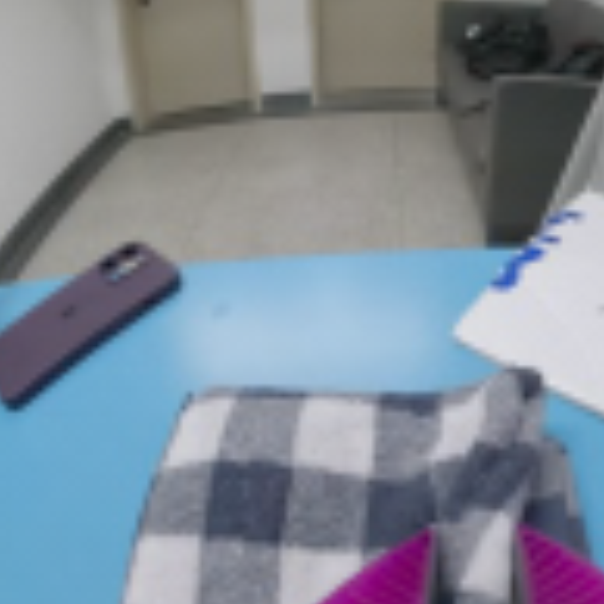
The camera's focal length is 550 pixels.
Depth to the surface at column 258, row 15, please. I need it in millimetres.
3108 millimetres.
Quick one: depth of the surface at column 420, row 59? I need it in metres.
3.276 metres.
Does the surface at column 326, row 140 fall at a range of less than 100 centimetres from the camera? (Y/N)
N.
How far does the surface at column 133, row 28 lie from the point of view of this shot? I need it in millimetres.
3310 millimetres.
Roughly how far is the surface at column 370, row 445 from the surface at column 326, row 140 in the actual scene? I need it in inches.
112.9 inches.
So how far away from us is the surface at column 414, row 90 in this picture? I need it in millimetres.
3340 millimetres.
